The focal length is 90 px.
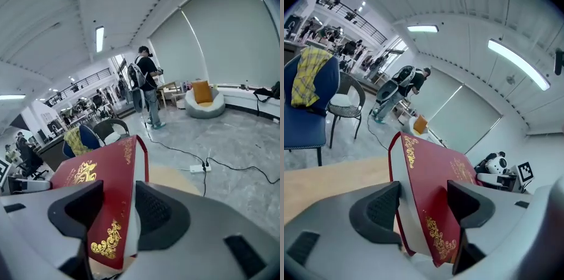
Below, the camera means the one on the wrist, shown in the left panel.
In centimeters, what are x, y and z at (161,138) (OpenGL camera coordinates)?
(38.3, 3.8, -168.5)

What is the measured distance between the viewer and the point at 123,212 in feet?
0.277

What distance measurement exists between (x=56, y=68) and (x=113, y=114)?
111.23 inches

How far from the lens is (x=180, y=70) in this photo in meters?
2.400

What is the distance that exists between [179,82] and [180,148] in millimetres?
2488

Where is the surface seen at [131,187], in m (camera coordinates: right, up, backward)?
(-0.009, -0.055, -0.101)

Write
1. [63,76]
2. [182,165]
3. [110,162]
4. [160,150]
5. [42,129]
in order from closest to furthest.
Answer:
[110,162] < [182,165] < [160,150] < [63,76] < [42,129]

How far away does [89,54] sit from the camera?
2.219 metres

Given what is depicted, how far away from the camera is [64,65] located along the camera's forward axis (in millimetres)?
2056

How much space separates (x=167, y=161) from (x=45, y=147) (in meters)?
2.175

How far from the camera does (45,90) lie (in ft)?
7.460

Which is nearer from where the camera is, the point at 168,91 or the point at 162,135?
the point at 162,135

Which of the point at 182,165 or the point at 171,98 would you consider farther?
the point at 171,98

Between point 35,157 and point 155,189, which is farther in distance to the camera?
point 35,157

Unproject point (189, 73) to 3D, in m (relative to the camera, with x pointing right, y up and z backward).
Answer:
(1.497, 1.823, -2.206)

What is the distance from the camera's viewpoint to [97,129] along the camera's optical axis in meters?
1.284

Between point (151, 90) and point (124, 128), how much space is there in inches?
34.12

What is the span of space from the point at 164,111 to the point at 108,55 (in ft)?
10.576

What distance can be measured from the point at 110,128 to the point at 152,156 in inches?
31.03

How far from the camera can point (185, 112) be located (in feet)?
7.204

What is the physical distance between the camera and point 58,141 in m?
1.316

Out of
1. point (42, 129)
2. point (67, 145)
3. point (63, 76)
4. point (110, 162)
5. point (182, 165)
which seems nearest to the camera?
point (110, 162)

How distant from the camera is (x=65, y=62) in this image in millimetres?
1915
